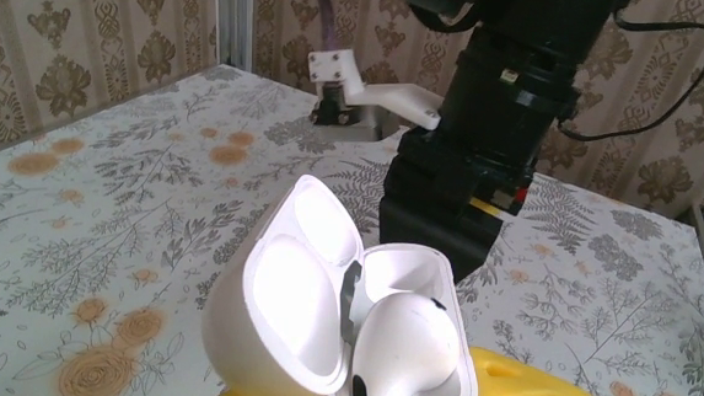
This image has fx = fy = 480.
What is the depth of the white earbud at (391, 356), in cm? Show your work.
Physical size ~ 1.5 cm
Edge pixels: (353, 356), (458, 356)
Size in the image = 458 - 353 = 105 px
Depth = focal length * physical size / size in the image = 480 * 1.5 / 105 = 6.9 cm
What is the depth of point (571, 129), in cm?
65.6
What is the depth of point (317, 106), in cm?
27.0
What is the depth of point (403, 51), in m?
0.695
